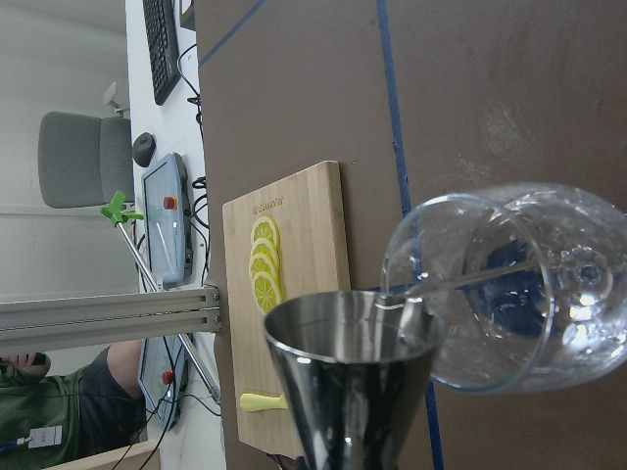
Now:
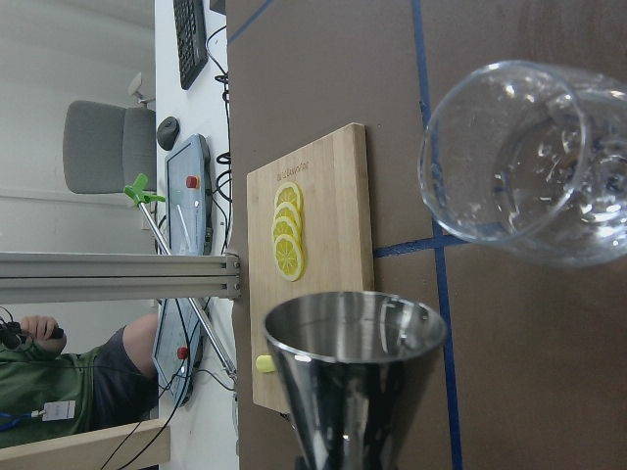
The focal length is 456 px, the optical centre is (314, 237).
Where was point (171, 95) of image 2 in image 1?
[146, 110]
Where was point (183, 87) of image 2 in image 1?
[157, 103]
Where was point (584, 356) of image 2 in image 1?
[566, 416]
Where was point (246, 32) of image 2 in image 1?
[216, 56]
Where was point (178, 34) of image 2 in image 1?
[150, 48]
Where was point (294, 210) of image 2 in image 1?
[271, 246]
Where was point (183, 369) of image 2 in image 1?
[170, 394]
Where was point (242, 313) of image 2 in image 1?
[224, 345]
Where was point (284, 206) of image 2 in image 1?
[261, 242]
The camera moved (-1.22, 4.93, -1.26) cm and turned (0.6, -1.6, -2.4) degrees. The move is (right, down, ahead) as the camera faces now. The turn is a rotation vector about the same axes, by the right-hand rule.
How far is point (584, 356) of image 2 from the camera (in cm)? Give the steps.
In image 1: (566, 416)
Lens distortion: small
With the camera's turn undone = (566, 416) rotated by (-0.6, 1.6, 2.4) degrees = (576, 435)
Disparity in y = 435 - 356 = 79 px
Pixels from centre = 435 - 237 = 198 px
Depth = (focal length · move down - pixels from centre · move ahead) / disparity = (456 · 4.93 - 198 · (-1.26)) / 79 = (2248.08 - (-249.48)) / 79 = 2497.56 / 79 = 31.6 cm
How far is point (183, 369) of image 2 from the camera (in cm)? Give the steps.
In image 1: (170, 394)
Lens distortion: small
With the camera's turn undone = (170, 394) rotated by (-0.6, 1.6, 2.4) degrees = (177, 392)
Disparity in y = 392 - 369 = 23 px
Pixels from centre = 392 - 237 = 155 px
Depth = (focal length · move down - pixels from centre · move ahead) / disparity = (456 · 4.93 - 155 · (-1.26)) / 23 = (2248.08 - (-195.3)) / 23 = 2443.38 / 23 = 106.2 cm
